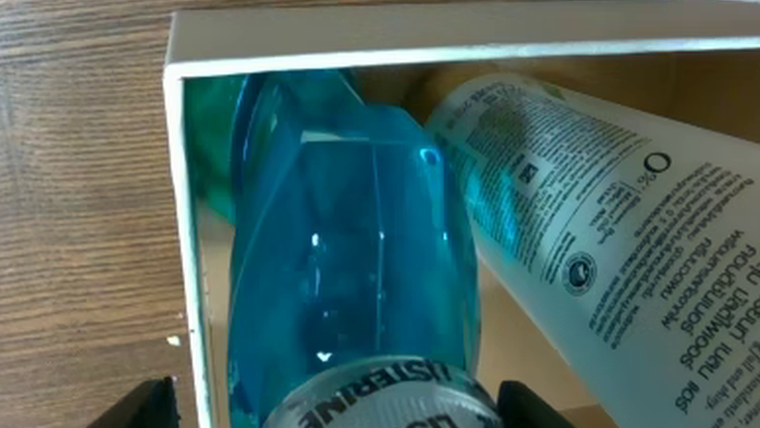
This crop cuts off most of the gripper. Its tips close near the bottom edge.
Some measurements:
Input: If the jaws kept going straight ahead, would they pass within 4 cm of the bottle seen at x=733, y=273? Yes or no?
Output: No.
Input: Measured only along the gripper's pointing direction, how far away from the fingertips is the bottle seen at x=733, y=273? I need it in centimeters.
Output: 1.4 cm.
